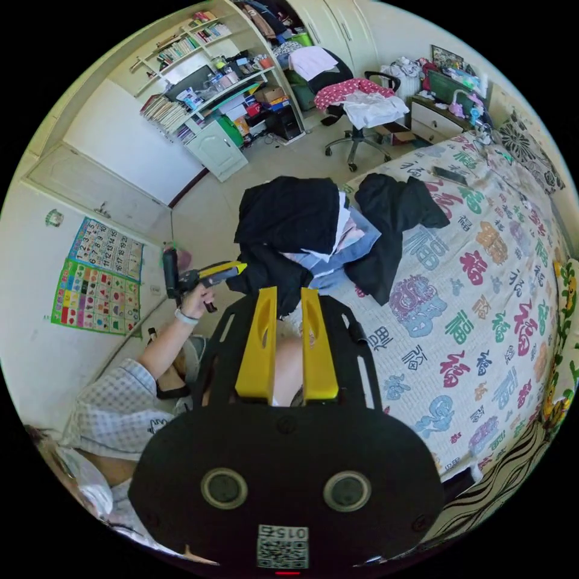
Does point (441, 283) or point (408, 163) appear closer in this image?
point (441, 283)

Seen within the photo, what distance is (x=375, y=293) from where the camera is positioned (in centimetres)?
47.9

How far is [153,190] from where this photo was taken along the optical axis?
1635 mm

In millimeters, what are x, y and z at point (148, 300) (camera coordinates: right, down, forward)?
(-1212, 46, 1142)

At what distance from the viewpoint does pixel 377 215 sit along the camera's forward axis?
47.5 cm

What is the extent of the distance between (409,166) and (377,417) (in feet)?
3.145

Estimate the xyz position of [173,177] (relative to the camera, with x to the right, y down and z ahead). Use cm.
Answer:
(-160.0, -159.5, 165.7)

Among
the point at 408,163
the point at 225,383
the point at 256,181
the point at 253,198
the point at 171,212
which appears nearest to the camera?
the point at 225,383

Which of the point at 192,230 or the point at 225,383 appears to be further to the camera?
the point at 192,230

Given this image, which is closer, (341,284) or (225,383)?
(225,383)

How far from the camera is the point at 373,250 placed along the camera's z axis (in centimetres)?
47.1

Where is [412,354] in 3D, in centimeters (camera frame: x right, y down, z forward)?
(37.7, 18.6, 42.2)

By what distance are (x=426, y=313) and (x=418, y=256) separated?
196 millimetres

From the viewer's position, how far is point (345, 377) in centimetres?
6.4

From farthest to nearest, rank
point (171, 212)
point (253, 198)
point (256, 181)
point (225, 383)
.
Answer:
1. point (171, 212)
2. point (256, 181)
3. point (253, 198)
4. point (225, 383)

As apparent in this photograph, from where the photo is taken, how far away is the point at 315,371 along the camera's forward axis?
67 mm

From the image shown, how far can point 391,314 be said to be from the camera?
473 mm

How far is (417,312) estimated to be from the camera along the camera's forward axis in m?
0.444

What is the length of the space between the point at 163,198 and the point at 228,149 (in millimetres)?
1319

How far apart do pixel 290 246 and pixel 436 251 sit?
51.2cm

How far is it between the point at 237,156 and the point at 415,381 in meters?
2.311

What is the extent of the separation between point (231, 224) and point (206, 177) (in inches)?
49.34

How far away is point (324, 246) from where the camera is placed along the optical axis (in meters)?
0.393
